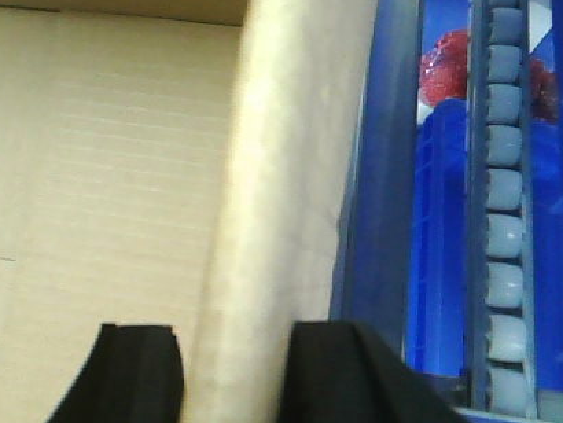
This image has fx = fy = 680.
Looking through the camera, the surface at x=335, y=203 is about one hundred forty-eight millimetres away.
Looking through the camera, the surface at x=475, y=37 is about five hundred seventy-one millimetres away.
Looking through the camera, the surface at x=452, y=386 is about four hundred forty-five millimetres away.
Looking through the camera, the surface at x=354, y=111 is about one hundred fifty-seven millimetres away.
